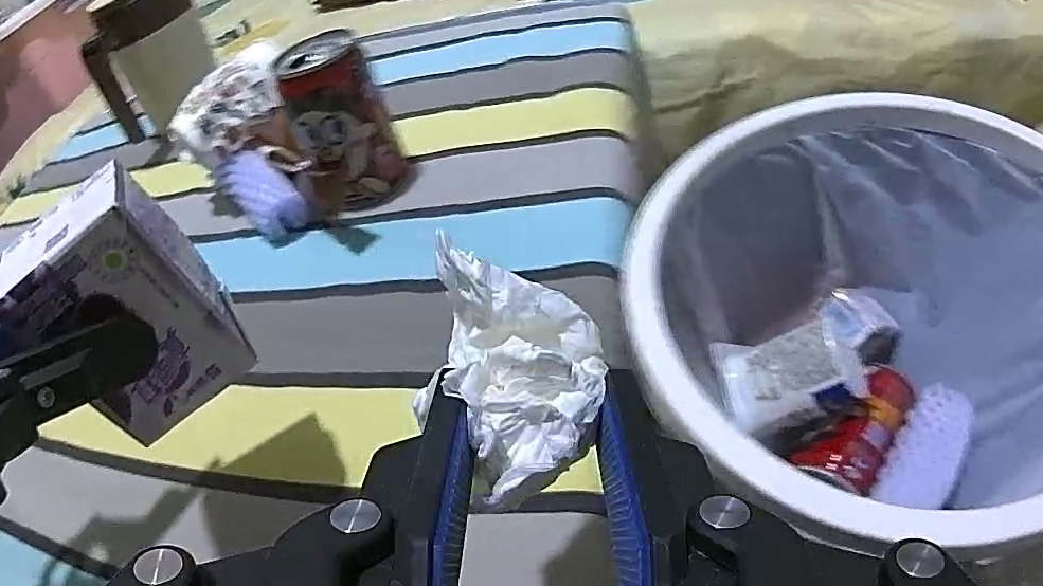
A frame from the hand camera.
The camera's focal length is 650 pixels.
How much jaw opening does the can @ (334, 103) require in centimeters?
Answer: Around 4.8 centimetres
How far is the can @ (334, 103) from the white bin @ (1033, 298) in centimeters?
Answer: Around 36.4 centimetres
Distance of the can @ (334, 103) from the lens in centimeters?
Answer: Around 30.6 centimetres
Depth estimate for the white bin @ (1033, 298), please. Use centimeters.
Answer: Around 25.1 centimetres
